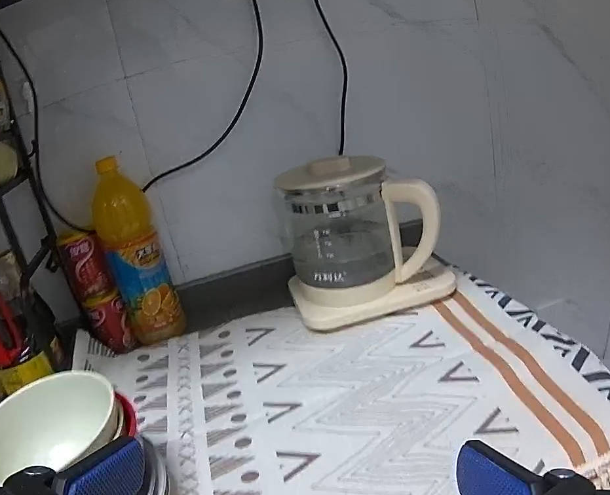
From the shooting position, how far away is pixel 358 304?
0.65 m

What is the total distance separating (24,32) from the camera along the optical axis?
1.918 feet

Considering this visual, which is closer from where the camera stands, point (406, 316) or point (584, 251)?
point (406, 316)

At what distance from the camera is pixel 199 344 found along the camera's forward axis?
674mm

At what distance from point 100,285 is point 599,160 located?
1007mm

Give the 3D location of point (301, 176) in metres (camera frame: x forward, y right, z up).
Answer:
(0.648, -0.005, 0.095)

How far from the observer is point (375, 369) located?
1.805ft

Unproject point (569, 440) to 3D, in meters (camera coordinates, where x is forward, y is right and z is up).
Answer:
(0.388, 0.255, -0.174)

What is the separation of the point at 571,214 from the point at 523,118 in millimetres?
255

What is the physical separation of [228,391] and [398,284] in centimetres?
27.7

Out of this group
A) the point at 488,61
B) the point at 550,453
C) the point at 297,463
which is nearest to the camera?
the point at 550,453

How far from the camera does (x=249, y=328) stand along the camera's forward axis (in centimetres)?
68.8

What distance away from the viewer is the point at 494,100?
81.5 centimetres

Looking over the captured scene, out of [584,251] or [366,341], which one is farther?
[584,251]

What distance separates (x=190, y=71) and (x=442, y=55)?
1.347 ft

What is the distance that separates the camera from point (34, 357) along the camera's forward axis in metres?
0.54

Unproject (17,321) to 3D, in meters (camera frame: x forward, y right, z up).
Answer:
(0.537, -0.365, -0.082)

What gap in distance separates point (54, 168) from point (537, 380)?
710 millimetres

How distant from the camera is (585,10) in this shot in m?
0.80

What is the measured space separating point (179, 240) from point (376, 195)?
12.76 inches

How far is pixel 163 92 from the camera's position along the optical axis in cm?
67.6

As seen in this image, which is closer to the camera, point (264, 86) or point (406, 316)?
point (406, 316)

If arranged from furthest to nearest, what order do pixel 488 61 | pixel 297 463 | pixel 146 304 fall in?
pixel 488 61
pixel 146 304
pixel 297 463
